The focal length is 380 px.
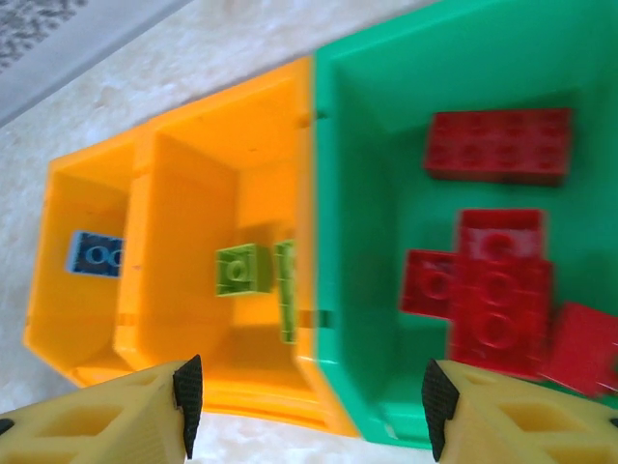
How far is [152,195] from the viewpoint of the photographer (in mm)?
223

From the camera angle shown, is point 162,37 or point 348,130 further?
point 162,37

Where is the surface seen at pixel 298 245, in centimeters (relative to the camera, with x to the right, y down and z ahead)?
(-0.4, 0.4, 16.3)

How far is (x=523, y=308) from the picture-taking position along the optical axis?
14.4 cm

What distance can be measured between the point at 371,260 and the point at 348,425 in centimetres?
7.7

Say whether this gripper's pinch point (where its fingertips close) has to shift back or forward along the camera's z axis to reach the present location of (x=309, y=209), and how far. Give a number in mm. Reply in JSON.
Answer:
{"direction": "forward", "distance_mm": 69}

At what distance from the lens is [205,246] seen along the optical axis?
25.0 centimetres

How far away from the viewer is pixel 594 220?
172mm

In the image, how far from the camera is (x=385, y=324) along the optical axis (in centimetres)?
18.9

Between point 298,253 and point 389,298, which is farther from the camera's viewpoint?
point 389,298

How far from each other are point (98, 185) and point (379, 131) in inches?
9.24

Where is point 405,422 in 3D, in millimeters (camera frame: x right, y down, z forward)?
(41, 79, 160)

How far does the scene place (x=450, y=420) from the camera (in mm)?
77

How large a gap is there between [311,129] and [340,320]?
0.277 feet

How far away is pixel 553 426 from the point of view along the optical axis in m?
0.067

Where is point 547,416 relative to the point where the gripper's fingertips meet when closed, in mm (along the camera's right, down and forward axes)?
(43, -3, -25)

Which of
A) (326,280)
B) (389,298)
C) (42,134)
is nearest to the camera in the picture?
(326,280)

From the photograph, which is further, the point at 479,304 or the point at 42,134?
the point at 42,134

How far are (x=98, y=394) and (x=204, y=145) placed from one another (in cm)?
20.0

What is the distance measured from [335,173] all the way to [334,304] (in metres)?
0.054

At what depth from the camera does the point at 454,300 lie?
15.6cm

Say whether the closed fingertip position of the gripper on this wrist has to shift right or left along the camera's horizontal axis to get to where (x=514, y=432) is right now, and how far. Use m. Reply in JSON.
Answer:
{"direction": "right", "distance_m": 0.032}

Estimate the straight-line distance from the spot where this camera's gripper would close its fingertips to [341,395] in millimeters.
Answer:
71

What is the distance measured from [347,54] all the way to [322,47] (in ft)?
0.050

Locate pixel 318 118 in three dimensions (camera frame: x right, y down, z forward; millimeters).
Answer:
(4, -52, 169)

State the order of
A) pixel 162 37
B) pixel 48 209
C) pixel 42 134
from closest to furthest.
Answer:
pixel 48 209 < pixel 162 37 < pixel 42 134

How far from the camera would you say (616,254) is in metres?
0.165
